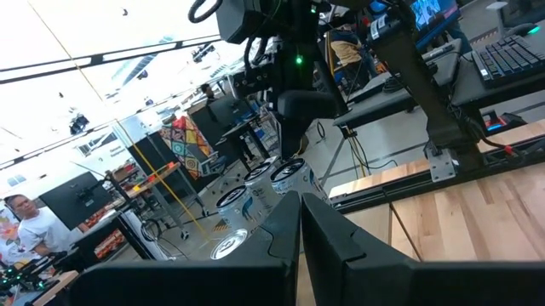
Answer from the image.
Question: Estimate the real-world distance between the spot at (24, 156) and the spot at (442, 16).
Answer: ~4795 mm

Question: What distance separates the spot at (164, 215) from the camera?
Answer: ~3900 mm

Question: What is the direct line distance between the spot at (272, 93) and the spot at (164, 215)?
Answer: ~3979 mm

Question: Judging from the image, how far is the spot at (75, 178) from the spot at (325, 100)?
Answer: ~3248 mm

